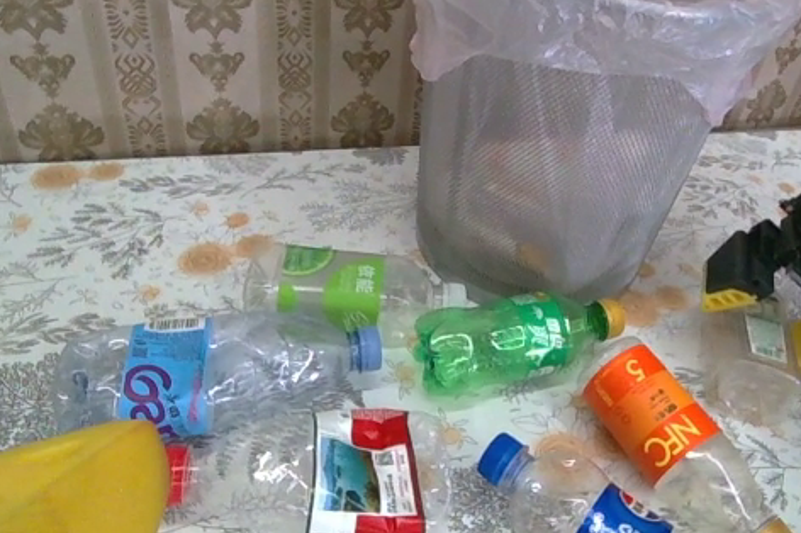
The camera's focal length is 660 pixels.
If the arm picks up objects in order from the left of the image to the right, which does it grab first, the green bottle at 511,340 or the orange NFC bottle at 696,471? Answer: the green bottle
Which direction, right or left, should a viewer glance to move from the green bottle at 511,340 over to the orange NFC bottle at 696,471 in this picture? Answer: right
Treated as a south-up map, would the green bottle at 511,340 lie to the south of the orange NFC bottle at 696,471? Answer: yes
